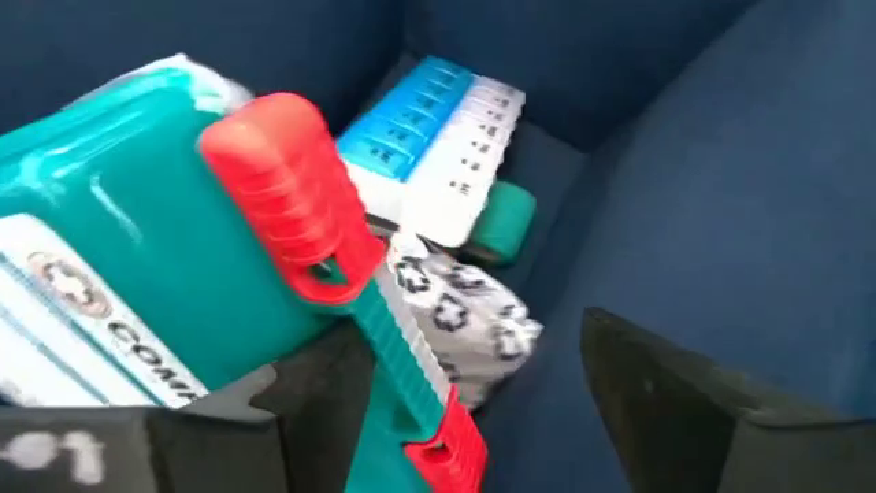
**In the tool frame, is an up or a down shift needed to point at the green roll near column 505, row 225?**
Down.

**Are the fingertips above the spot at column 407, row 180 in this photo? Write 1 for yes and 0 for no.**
0.

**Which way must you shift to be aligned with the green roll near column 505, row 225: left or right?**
Right.

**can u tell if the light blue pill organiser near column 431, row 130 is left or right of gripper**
Left.

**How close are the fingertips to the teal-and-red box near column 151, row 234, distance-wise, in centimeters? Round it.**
7 cm.

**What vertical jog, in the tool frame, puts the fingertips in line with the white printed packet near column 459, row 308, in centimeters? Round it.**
6 cm down.

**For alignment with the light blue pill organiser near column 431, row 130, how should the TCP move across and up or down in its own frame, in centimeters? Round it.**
2 cm to the left / 3 cm up.

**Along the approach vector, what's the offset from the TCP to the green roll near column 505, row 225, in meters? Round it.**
0.21 m.

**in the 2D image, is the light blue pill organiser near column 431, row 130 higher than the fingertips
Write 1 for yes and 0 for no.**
1.

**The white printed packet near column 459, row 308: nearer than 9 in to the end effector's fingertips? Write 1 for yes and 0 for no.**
1

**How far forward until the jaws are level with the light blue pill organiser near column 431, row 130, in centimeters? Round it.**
19 cm.

